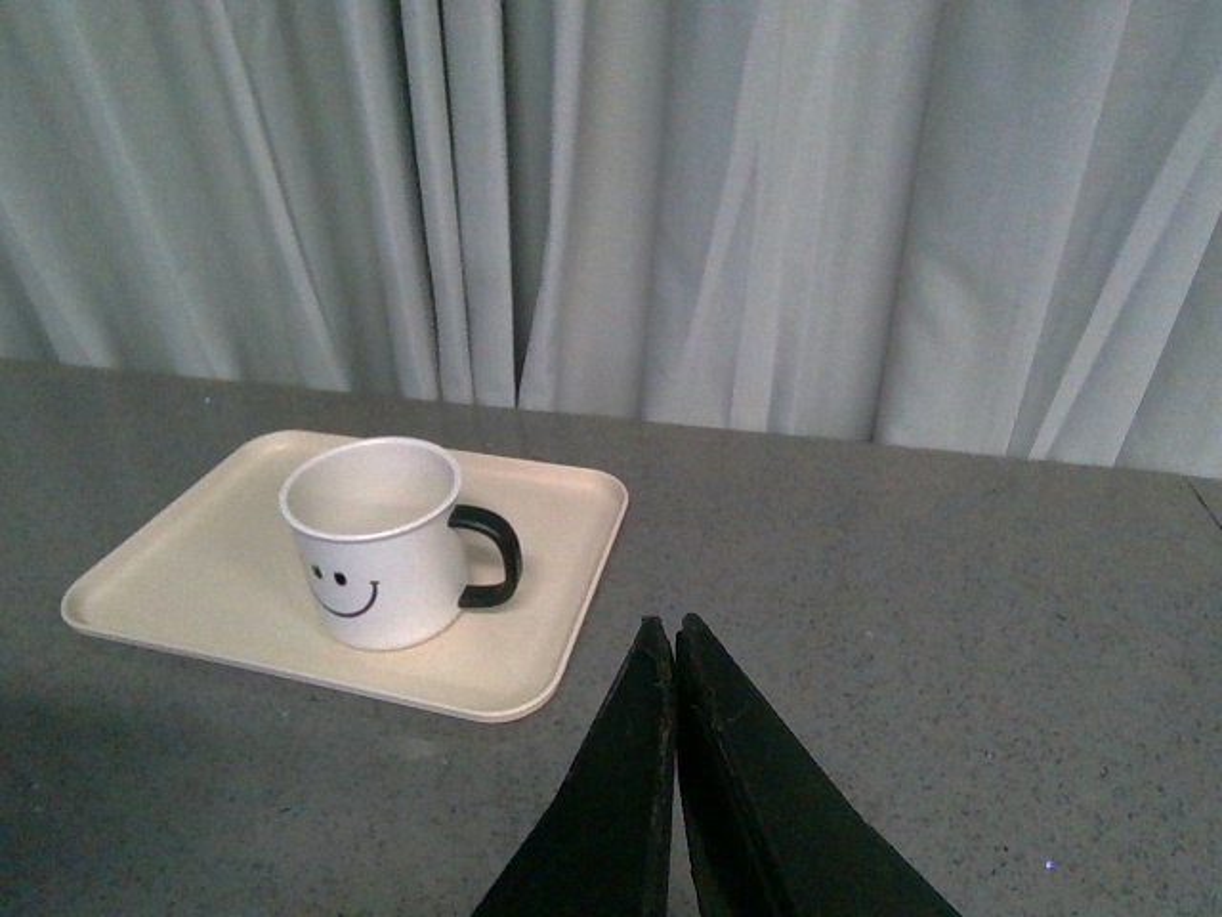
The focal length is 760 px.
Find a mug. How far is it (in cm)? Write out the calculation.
Pixel: (371, 507)
Edge pixels: (366, 440), (439, 631)
Span in the image = sqrt((439 - 366)^2 + (631 - 440)^2) = 204 px
Physical span: about 11.7 cm
Depth = focal length * physical span / span in the image = 760 * 11.7 / 204 = 43.6 cm
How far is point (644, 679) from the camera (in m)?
0.08
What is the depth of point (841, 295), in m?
0.58
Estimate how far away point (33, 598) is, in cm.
46.5
